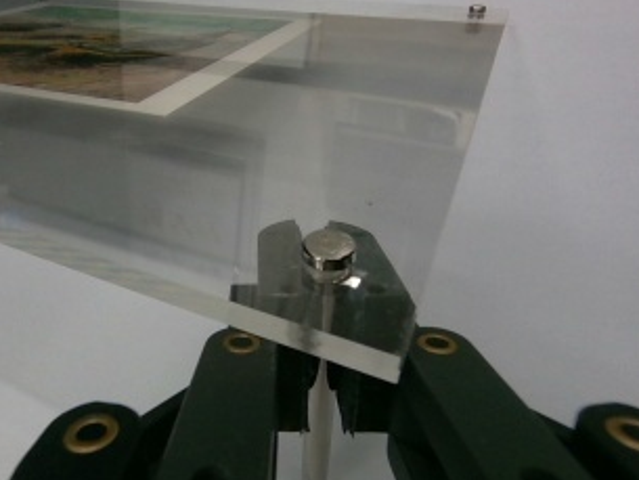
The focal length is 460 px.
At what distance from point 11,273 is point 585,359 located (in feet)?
0.604

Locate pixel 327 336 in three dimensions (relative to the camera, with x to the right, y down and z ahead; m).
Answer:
(0.001, 0.016, 0.075)

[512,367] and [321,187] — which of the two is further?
[321,187]

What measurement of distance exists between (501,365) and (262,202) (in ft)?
0.287

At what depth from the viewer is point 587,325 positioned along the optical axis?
0.438ft

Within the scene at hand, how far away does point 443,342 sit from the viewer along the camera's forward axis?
0.252 ft

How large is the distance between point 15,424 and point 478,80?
0.713ft

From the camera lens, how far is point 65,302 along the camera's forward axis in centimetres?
14.4

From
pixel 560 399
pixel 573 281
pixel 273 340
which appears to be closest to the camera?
pixel 273 340

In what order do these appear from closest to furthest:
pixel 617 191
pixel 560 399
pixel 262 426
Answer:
pixel 262 426, pixel 560 399, pixel 617 191

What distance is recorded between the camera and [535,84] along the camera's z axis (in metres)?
0.207

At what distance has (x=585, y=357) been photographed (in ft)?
0.419

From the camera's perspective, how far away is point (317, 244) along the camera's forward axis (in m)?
0.086

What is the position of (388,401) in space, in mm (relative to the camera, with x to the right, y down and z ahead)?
(11, 27, 76)

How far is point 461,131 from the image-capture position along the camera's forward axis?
0.613 feet

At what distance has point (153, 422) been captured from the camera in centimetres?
5.8

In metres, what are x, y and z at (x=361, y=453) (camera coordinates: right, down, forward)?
(0.008, 0.043, 0.093)

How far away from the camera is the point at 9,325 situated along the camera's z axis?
13.9 centimetres

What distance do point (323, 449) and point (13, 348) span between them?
10.8 cm

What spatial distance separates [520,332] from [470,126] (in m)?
0.091

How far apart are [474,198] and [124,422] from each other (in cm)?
14.1

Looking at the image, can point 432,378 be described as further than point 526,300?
No
